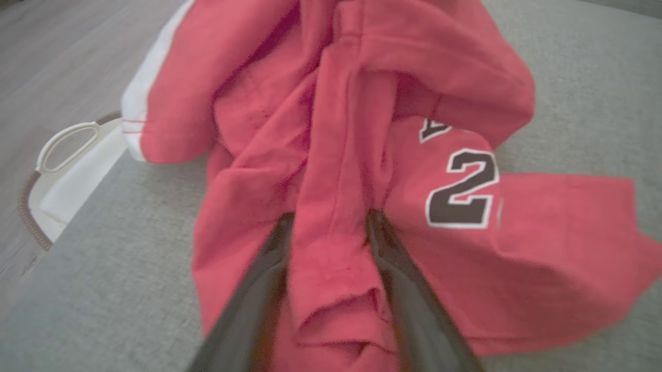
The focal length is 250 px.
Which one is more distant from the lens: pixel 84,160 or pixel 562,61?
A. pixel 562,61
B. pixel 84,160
B

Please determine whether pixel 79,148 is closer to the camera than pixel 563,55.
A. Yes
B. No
B

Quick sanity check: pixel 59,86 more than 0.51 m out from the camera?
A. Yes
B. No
A

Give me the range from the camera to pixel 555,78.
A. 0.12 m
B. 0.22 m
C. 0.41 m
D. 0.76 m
A

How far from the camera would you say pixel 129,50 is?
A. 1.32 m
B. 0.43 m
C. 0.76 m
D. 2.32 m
C

